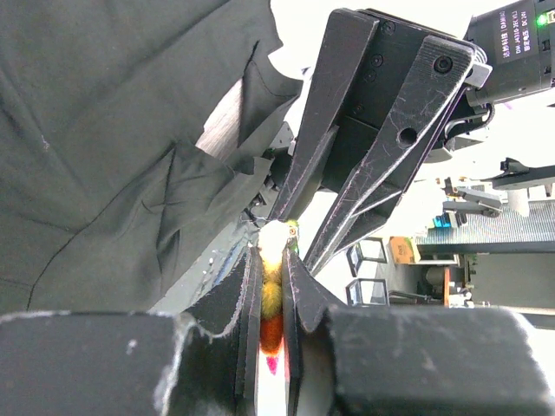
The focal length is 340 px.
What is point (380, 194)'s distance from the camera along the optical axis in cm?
18.1

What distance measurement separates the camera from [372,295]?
0.862 meters

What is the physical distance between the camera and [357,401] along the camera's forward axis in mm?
29

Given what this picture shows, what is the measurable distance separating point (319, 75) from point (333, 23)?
2.4 cm

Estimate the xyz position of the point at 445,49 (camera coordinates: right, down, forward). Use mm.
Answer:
(70, -67, 141)

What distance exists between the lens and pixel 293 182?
6.33 inches

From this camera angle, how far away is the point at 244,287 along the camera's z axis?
0.314 feet

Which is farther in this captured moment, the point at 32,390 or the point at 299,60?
the point at 299,60

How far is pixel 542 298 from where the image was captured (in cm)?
400.5

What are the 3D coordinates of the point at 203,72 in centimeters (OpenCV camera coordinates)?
(-9.2, -16.9, 41.7)

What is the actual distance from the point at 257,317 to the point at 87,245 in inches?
9.46

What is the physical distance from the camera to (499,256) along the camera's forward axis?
14.342 feet

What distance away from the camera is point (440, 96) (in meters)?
0.145

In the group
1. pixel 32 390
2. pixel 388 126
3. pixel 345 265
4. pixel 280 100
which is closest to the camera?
pixel 32 390

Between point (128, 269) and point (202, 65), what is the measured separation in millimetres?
260

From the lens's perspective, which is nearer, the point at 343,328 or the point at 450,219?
the point at 343,328

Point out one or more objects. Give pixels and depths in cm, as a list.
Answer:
- garment (113, 131): 30.4 cm

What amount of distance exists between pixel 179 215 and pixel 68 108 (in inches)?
5.19
